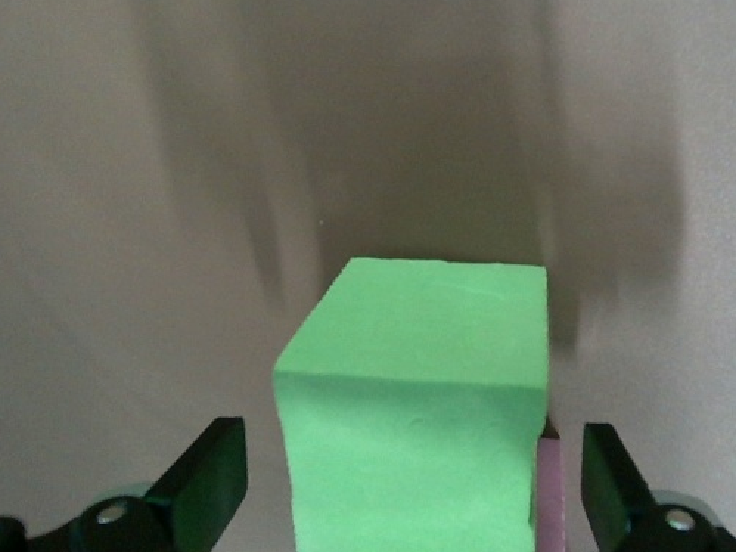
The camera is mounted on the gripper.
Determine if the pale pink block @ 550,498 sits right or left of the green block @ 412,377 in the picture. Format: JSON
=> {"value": "right"}
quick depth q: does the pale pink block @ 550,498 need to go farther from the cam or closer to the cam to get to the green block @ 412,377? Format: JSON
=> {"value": "closer"}
